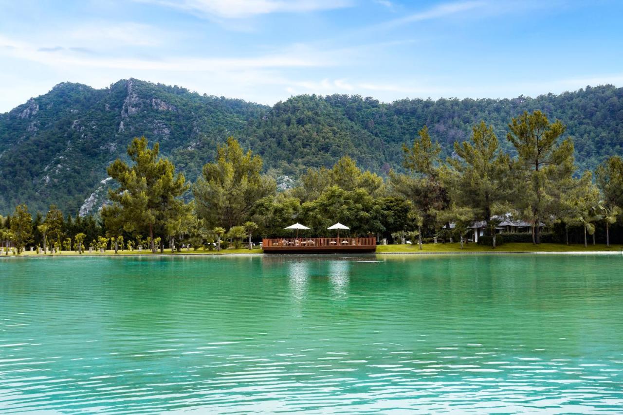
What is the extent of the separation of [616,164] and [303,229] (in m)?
30.6

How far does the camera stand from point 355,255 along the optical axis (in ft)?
159

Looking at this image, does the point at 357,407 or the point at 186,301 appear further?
the point at 186,301

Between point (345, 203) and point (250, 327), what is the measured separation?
152 feet

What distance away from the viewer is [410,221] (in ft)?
192

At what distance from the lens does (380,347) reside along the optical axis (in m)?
9.85

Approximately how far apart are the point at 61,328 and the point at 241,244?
4866 centimetres

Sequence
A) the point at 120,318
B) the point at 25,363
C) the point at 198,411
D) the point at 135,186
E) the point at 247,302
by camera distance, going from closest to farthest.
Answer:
the point at 198,411 < the point at 25,363 < the point at 120,318 < the point at 247,302 < the point at 135,186

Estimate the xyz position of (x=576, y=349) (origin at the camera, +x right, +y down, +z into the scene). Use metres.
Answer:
(4.35, 2.33, 9.58)

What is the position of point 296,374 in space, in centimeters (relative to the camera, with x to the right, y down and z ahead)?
(-21, 233, 814)

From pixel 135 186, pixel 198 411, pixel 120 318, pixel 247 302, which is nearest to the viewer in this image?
pixel 198 411

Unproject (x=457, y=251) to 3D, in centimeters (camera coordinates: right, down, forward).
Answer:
(1276, 386, 5091)

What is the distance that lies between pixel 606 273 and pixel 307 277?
41.8ft

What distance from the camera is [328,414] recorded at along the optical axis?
6.42m

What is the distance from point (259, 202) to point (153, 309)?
46.3 m

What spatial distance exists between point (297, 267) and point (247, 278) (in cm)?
751

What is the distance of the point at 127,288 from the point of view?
20.9 metres

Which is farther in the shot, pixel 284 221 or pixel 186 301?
pixel 284 221

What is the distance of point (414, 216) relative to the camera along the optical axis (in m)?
57.1

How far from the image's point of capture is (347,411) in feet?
21.4

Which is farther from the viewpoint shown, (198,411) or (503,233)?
(503,233)

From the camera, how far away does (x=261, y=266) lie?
112 feet

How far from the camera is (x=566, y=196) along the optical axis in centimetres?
5241
